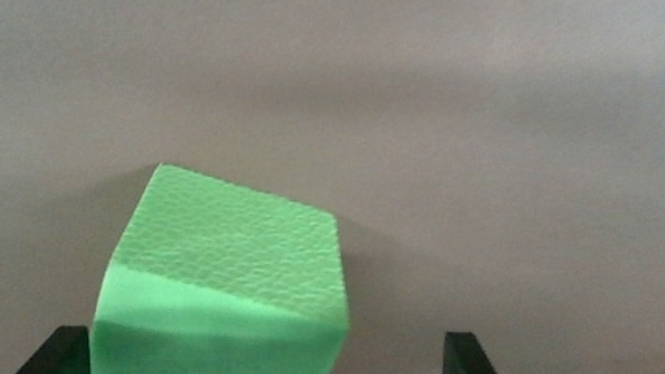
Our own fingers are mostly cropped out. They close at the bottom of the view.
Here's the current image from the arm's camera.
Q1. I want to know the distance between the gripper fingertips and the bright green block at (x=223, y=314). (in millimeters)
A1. 33

